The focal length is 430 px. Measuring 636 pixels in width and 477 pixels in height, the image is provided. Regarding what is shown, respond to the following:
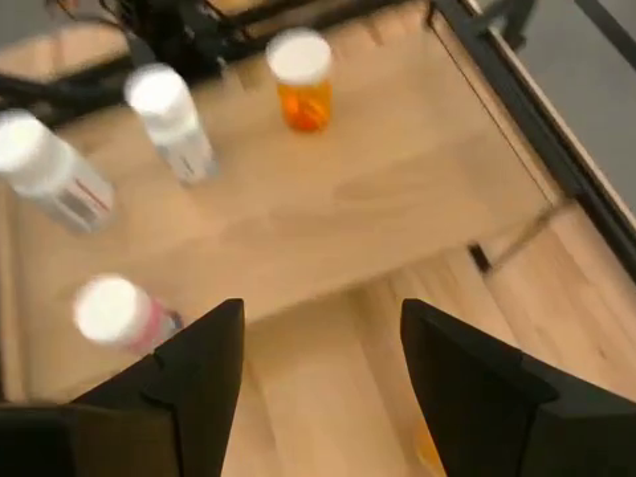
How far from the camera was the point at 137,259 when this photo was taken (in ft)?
1.074

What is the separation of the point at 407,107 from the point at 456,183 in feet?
0.259

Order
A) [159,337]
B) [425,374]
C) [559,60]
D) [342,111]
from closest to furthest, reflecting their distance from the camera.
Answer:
[425,374] → [159,337] → [342,111] → [559,60]

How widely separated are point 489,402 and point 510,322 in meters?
0.409

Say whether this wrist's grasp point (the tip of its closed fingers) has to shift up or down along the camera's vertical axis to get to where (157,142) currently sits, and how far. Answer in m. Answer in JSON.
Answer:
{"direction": "up", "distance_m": 0.086}

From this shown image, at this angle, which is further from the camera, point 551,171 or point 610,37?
point 610,37

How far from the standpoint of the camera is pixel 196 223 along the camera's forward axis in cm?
33.6

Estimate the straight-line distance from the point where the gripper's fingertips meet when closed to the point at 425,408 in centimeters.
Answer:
3.1

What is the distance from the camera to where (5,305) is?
0.296 meters

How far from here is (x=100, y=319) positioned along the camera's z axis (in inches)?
9.15

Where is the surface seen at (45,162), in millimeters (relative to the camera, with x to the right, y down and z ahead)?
(-186, -52, 279)

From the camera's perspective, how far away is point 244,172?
351mm

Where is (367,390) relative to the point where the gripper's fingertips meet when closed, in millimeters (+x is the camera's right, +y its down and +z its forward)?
(46, 129, 314)

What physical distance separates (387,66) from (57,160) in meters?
0.278

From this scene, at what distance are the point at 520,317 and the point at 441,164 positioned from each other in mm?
198

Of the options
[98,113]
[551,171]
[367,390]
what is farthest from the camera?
[98,113]

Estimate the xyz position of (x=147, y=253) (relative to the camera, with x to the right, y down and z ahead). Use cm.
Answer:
(-13.4, 1.2, 32.9)

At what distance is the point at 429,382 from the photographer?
9.1 cm

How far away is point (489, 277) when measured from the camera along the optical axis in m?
0.459

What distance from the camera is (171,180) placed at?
0.351 meters

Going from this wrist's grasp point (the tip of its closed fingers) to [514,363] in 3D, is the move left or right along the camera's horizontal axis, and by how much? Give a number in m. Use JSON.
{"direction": "right", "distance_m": 0.030}

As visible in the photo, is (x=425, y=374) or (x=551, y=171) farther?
(x=551, y=171)

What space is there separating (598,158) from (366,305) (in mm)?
1288

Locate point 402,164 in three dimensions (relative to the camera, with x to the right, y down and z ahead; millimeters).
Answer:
(66, -58, 346)

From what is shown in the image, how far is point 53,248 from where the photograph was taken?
33.4cm

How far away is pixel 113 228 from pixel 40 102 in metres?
0.305

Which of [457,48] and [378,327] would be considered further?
[378,327]
